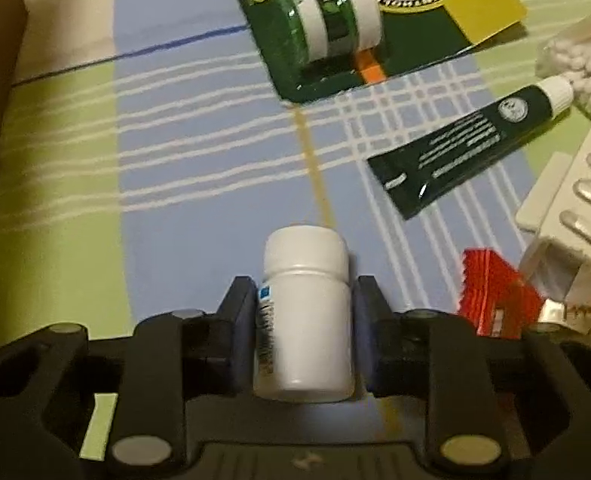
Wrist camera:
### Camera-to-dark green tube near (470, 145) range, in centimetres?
18.6 centimetres

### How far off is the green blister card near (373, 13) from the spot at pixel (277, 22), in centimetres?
4.7 centimetres

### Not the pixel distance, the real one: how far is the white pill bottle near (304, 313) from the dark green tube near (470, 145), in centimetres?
9.3 centimetres

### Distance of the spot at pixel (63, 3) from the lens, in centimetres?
23.9 centimetres

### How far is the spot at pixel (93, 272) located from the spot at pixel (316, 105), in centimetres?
10.2 centimetres

